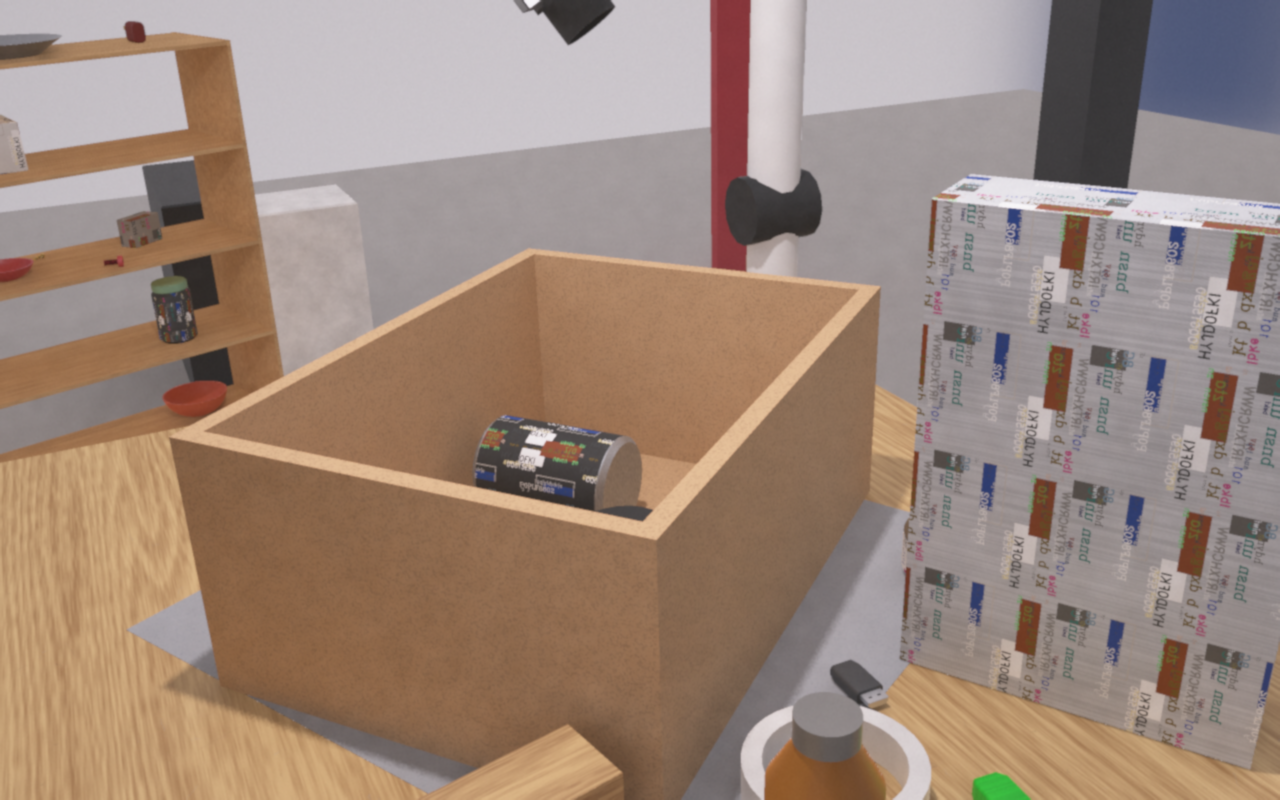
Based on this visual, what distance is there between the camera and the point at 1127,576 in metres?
0.632

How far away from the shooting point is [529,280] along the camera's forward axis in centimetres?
97.4

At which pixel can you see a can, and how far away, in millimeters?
(558, 464), 853 millimeters

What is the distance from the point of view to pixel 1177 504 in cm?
60.4

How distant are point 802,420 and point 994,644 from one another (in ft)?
0.570

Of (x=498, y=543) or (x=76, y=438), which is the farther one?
(x=76, y=438)

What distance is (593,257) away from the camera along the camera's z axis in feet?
3.153

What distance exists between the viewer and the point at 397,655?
2.121 ft

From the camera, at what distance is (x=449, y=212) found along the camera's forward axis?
4.348 m

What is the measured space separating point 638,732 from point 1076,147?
7.546ft

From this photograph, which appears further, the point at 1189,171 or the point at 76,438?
the point at 1189,171

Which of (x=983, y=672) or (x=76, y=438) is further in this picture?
(x=76, y=438)

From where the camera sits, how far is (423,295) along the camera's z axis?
3450mm

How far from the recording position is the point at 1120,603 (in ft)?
2.100

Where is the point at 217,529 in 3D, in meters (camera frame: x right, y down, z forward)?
(-0.241, 0.074, 0.673)

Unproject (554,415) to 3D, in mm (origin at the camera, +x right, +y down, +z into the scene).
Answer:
(-75, 14, 1029)

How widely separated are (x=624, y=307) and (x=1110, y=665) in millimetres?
464

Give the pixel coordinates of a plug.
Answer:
[858, 683]

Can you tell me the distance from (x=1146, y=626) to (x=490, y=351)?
51.8 cm
